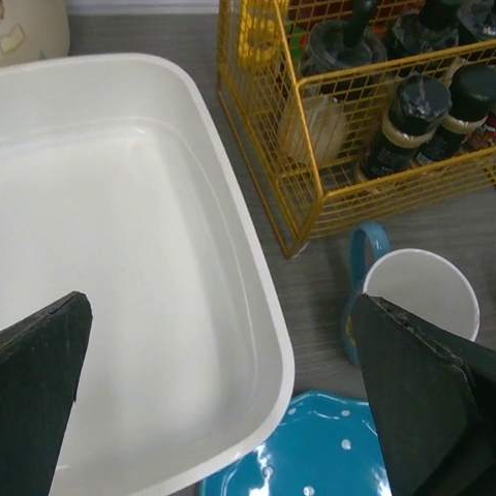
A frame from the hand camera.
- With the small bottle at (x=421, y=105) as the goal, is the required motion of the white tub at (x=43, y=186) to the left or to the right in the image?
Options: right | left
- right
- The small bottle won't move. To reach it, does the white tub at (x=43, y=186) go up or down in the image?
Options: down | up
- up
